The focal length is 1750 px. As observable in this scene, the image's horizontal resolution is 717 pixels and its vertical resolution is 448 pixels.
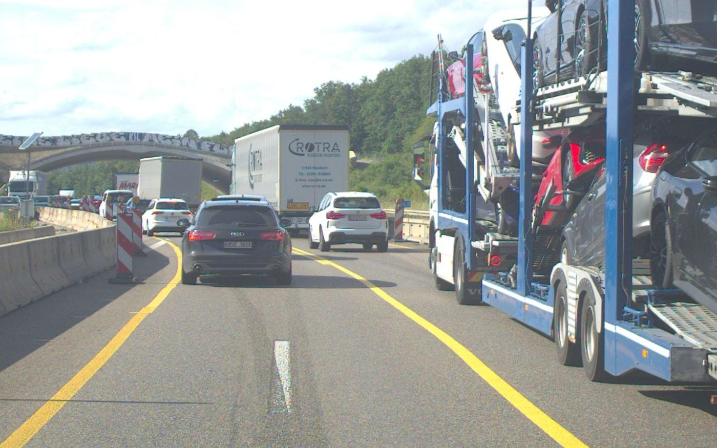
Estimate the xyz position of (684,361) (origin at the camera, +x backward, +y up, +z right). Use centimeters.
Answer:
(-1139, -88, 211)

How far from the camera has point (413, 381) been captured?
567 inches

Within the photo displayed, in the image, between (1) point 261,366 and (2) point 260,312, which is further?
(2) point 260,312

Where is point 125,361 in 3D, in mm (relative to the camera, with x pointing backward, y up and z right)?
(-15775, -1234, -2098)

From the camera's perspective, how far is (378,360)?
639 inches

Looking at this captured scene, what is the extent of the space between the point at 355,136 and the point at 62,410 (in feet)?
166

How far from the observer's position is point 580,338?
15729mm

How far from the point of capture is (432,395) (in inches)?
527

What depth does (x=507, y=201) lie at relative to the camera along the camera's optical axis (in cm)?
2228

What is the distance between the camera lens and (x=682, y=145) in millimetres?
14569

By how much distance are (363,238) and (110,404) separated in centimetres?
3558

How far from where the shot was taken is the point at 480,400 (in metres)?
13.2

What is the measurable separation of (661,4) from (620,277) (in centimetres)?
242

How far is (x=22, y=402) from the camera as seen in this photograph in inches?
500

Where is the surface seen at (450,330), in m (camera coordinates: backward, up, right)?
(-19.68, -1.18, 1.03)

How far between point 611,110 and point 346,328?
5.61 meters

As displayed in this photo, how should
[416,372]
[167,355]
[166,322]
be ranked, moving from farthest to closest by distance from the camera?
[166,322] > [167,355] > [416,372]

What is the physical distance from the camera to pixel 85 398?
13054mm

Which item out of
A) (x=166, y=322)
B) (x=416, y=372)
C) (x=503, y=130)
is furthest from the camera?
(x=503, y=130)

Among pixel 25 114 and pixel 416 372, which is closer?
pixel 25 114

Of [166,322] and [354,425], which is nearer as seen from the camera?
[354,425]

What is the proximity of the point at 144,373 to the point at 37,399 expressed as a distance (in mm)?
2021

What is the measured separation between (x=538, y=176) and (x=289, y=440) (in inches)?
451
